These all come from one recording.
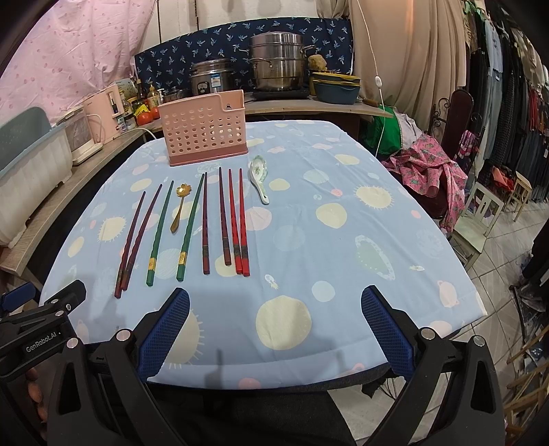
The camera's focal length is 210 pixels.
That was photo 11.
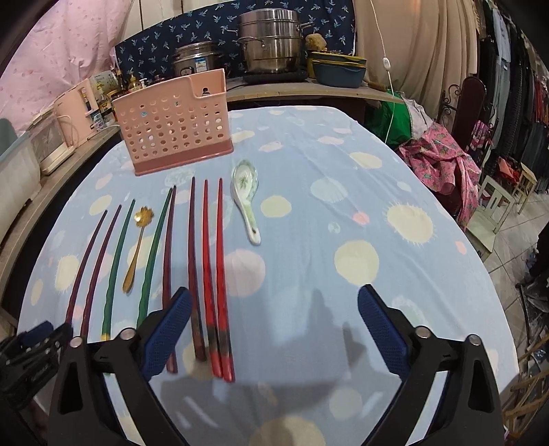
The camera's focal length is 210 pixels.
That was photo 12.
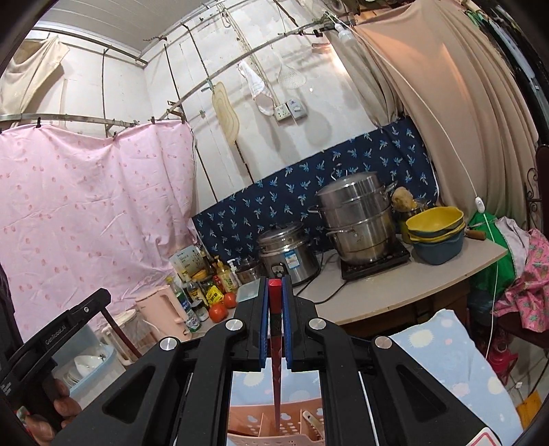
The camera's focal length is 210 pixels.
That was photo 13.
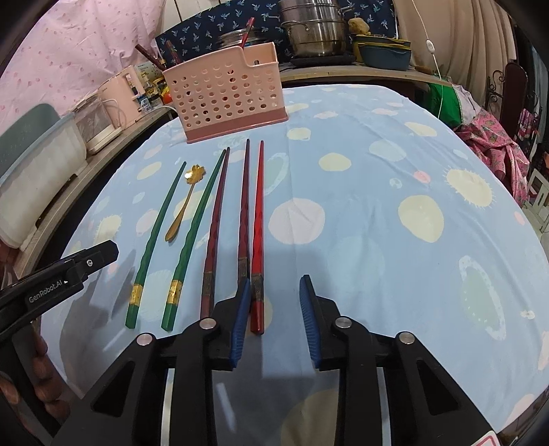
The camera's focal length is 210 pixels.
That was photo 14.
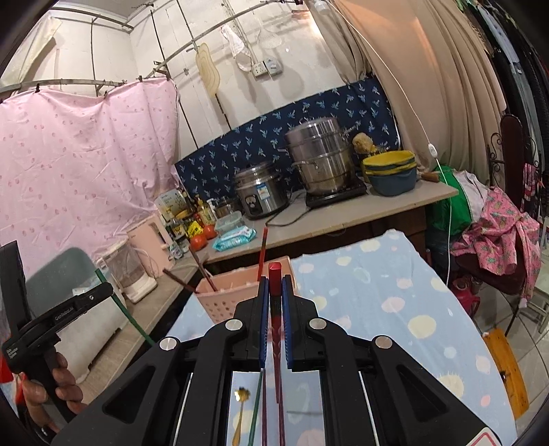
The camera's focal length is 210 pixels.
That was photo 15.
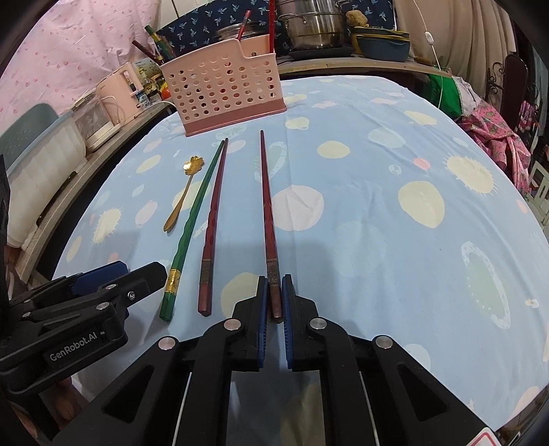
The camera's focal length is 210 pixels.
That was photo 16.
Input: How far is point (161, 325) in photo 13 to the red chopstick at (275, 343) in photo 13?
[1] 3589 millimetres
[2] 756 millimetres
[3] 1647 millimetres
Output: [2] 756 millimetres
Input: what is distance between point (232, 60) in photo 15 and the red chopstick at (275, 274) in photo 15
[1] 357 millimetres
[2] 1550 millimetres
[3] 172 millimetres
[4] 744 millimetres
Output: [2] 1550 millimetres
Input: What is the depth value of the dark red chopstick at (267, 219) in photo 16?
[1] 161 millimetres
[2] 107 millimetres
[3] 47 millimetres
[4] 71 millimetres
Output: [1] 161 millimetres
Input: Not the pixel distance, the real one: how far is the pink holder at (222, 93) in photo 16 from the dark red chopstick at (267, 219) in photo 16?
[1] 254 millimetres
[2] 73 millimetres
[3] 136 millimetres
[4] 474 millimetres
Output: [1] 254 millimetres
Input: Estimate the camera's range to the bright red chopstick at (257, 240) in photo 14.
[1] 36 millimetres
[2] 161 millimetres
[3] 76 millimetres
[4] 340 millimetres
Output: [2] 161 millimetres
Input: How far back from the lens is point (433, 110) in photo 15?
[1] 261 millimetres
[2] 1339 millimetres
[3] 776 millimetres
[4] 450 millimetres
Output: [3] 776 millimetres
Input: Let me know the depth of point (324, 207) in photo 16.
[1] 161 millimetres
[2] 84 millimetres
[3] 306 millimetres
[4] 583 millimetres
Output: [1] 161 millimetres
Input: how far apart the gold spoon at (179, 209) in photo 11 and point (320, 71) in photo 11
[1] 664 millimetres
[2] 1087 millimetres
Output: [2] 1087 millimetres
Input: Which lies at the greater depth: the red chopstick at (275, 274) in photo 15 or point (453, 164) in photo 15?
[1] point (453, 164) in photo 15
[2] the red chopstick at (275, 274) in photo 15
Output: [1] point (453, 164) in photo 15
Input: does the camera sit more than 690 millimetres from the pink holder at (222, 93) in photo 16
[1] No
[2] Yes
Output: [1] No
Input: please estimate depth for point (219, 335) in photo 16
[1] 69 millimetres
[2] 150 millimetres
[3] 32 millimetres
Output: [1] 69 millimetres
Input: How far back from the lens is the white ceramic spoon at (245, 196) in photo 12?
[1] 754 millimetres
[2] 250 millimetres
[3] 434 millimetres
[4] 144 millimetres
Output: [2] 250 millimetres
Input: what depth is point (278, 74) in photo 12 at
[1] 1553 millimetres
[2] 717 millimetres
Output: [2] 717 millimetres
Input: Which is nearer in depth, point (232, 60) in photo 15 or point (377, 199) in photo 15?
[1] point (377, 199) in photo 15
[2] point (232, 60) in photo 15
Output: [1] point (377, 199) in photo 15
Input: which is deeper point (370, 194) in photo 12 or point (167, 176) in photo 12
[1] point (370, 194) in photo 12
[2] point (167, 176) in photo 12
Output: [2] point (167, 176) in photo 12
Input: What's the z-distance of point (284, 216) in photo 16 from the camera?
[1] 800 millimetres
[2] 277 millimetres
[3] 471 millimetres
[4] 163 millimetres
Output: [4] 163 millimetres
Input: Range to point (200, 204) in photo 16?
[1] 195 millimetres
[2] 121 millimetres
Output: [1] 195 millimetres
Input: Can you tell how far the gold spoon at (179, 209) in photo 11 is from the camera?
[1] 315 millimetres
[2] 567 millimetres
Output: [1] 315 millimetres
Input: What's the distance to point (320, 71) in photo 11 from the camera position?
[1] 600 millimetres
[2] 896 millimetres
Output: [2] 896 millimetres
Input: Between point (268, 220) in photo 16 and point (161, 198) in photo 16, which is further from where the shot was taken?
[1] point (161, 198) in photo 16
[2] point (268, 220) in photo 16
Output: [1] point (161, 198) in photo 16
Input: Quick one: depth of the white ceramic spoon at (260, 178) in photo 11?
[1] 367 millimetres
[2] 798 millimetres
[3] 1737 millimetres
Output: [1] 367 millimetres
